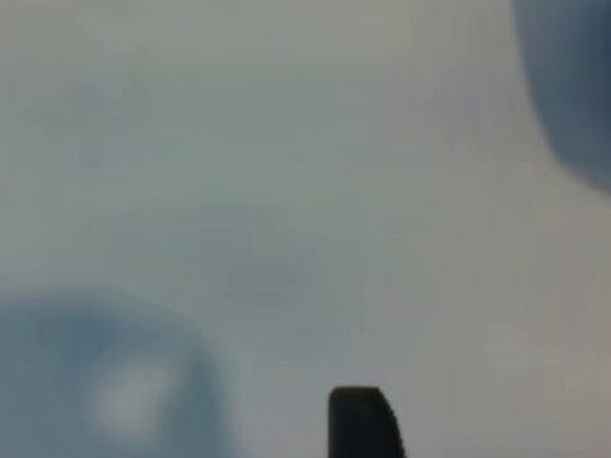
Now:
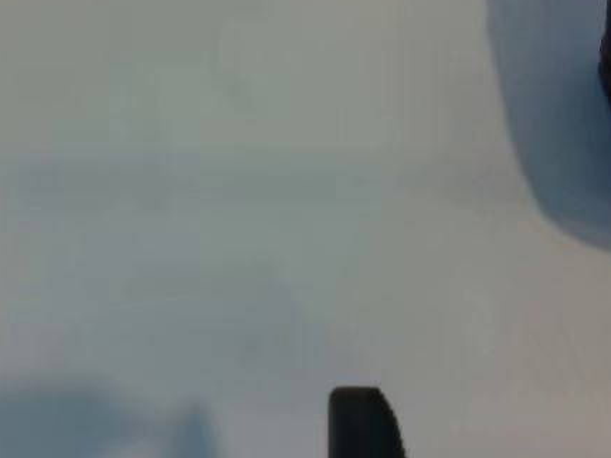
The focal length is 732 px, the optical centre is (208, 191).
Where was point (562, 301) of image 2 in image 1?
[581, 247]
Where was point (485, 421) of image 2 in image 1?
[495, 374]
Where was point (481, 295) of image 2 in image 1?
[496, 241]
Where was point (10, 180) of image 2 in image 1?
out of view
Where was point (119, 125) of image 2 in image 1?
[112, 54]
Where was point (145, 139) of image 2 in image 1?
[140, 70]
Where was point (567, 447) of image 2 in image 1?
[579, 401]
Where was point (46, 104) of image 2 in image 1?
[32, 30]
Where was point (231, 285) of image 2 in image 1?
[233, 231]
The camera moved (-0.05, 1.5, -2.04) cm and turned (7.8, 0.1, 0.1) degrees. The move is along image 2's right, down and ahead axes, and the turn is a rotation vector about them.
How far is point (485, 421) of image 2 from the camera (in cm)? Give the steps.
In image 1: (495, 374)
Lens distortion: small
With the camera's turn undone = (495, 374) rotated by (-7.8, -0.1, -0.1) degrees = (507, 484)
Disparity in y = 484 − 421 = 63 px
Pixels from centre = 484 − 191 = 293 px
Depth = (focal length × move down − pixels from centre × move ahead) / disparity = (732 × 1.5 − 293 × (-2.04)) / 63 = (1098 − (-597.72)) / 63 = 1695.72 / 63 = 26.9 cm
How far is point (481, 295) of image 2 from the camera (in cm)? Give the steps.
In image 1: (496, 241)
Lens distortion: small
With the camera's turn undone = (496, 241) rotated by (-7.8, -0.1, -0.1) degrees = (500, 342)
Disparity in y = 342 − 295 = 47 px
Pixels from centre = 342 − 191 = 151 px
Depth = (focal length × move down − pixels from centre × move ahead) / disparity = (732 × 1.5 − 151 × (-2.04)) / 47 = (1098 − (-308.04)) / 47 = 1406.04 / 47 = 29.9 cm
